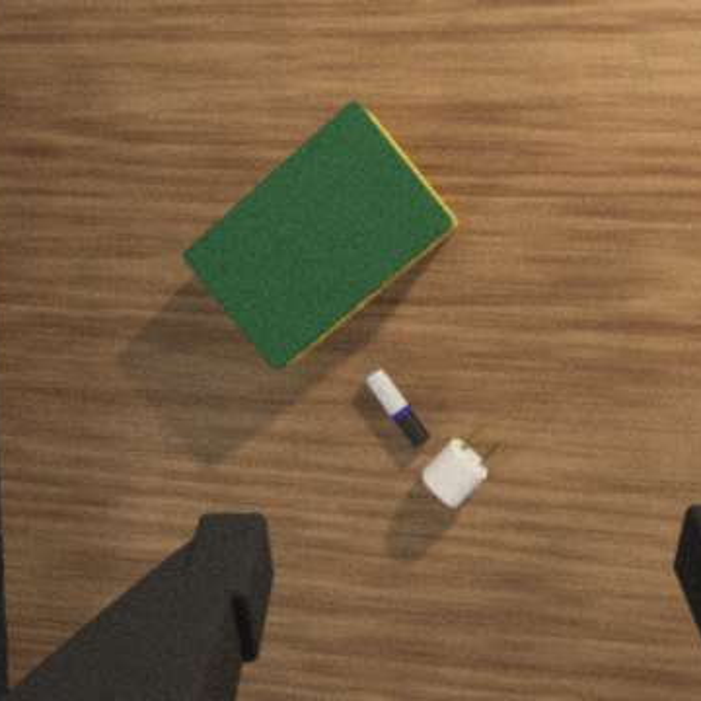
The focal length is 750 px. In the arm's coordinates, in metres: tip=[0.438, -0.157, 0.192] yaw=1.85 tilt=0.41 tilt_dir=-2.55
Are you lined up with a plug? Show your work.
Plug: pixel (456, 470)
Going straight down, the gripper lands at: (498, 340)
Gap right in the image ≈ -0.019 m
Gap up in the image ≈ -0.060 m
Image right, in the arm's axes = (cos(yaw), sin(yaw)) = (cos(1.85), sin(1.85)) = (-0.276, 0.961)
Image up, in the arm's axes = (-sin(yaw), cos(yaw)) = (-0.961, -0.276)
Move = gap right × image right + gap up × image up = -0.019 × (-0.276, 0.961) + (-0.060) × (-0.961, -0.276) = (0.063, -0.002) m
New position = tip + move = (0.438, -0.157) + (0.063, -0.002) = (0.501, -0.159) m
Distance to move = √(0.063² + (-0.002)²) = 0.063 m
Lined up (within 0.02 m)? 0.063 ≥ 0.02, so no
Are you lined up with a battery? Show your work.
Battery: pixel (398, 407)
Going straight down, the gripper lands at: (498, 340)
Gap right in the image ≈ -0.050 m
Gap up in the image ≈ -0.033 m
Image right, in the arm's axes = (cos(yaw), sin(yaw)) = (cos(1.85), sin(1.85)) = (-0.276, 0.961)
Image up, in the arm's axes = (-sin(yaw), cos(yaw)) = (-0.961, -0.276)
Move = gap right × image right + gap up × image up = -0.050 × (-0.276, 0.961) + (-0.033) × (-0.961, -0.276) = (0.046, -0.039) m
New position = tip + move = (0.438, -0.157) + (0.046, -0.039) = (0.484, -0.196) m
Distance to move = √(0.046² + (-0.039)²) = 0.060 m
Lined up (within 0.02 m)? 0.060 ≥ 0.02, so no
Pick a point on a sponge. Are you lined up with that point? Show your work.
Sponge: pixel (320, 236)
Going straight down, the gripper lands at: (498, 340)
Gap right in the image ≈ -0.079 m
Gap up in the image ≈ 0.053 m
Image right, in the arm's axes = (cos(yaw), sin(yaw)) = (cos(1.85), sin(1.85)) = (-0.276, 0.961)
Image up, in the arm's axes = (-sin(yaw), cos(yaw)) = (-0.961, -0.276)
Move = gap right × image right + gap up × image up = -0.079 × (-0.276, 0.961) + 0.053 × (-0.961, -0.276) = (-0.029, -0.091) m
New position = tip + move = (0.438, -0.157) + (-0.029, -0.091) = (0.409, -0.248) m
Distance to move = √((-0.029)² + (-0.091)²) = 0.096 m
Lined up (within 0.02 m)? 0.096 ≥ 0.02, so no
